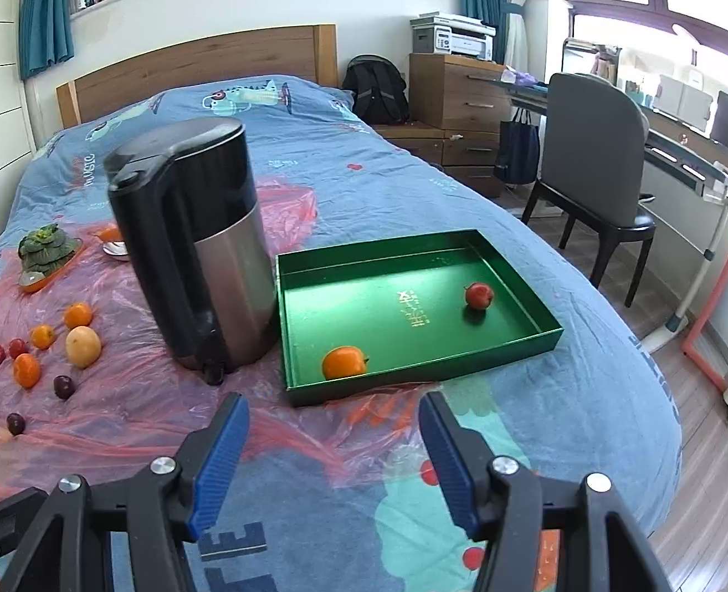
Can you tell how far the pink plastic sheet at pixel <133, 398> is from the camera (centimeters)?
28.4 cm, roughly.
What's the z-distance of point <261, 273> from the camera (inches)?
Its depth is about 12.8 in.
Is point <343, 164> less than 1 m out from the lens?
Yes.
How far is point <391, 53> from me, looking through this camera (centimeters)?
Roughly 162.3 cm from the viewpoint.
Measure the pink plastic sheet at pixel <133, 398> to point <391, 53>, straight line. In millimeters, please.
Just about 2071 mm.
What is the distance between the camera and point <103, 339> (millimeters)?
345 mm or so.
